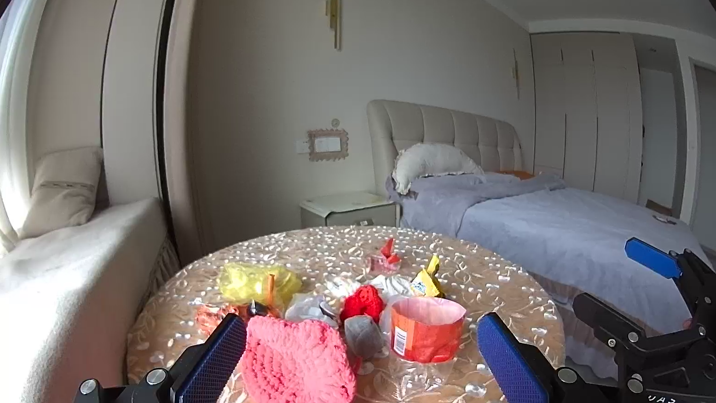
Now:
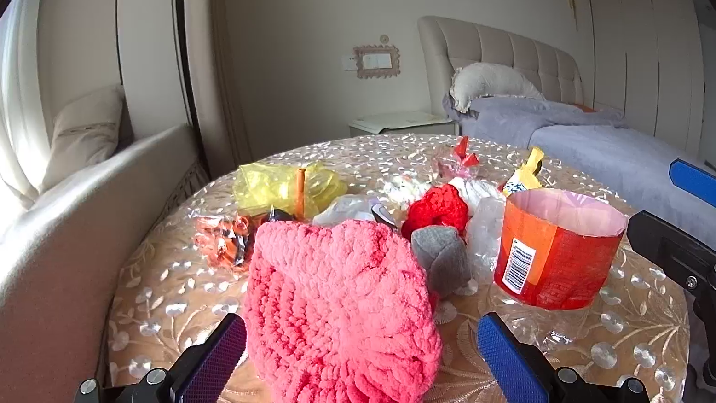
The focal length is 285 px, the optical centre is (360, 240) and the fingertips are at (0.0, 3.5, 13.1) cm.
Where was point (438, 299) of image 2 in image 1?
[361, 360]
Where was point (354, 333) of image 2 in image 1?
[312, 376]
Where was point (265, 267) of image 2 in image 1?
[253, 341]
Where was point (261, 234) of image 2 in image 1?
[254, 323]
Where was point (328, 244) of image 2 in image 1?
[297, 332]
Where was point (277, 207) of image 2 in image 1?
[256, 300]
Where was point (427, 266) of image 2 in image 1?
[353, 340]
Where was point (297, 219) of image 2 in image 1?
[271, 310]
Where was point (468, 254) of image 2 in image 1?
[380, 333]
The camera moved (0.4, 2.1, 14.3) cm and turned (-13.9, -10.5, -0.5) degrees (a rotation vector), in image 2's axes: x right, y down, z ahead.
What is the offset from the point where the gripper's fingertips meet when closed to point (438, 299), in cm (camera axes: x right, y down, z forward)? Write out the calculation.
Same point in image 1: (361, 360)
Lens distortion: too large to triangulate
Depth by eye ≈ 20.3 cm
Right of the camera ≈ 5.8 cm
Down from the camera ≈ 4.3 cm
Offset = (right, down, depth) - fingertips = (5.8, 4.3, 20.3) - (0.0, 3.5, 13.1) = (5.8, 0.8, 7.2) cm
Between the fingers? no
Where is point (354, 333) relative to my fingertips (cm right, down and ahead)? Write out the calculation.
Same point in image 1: (312, 376)
Lens distortion: too large to triangulate
Depth by eye ≈ 13.6 cm
Right of the camera ≈ -0.3 cm
Down from the camera ≈ 4.6 cm
Offset = (right, down, depth) - fingertips = (-0.3, 4.6, 13.6) - (0.0, 3.5, 13.1) = (-0.3, 1.1, 0.5) cm
Between the fingers? maybe
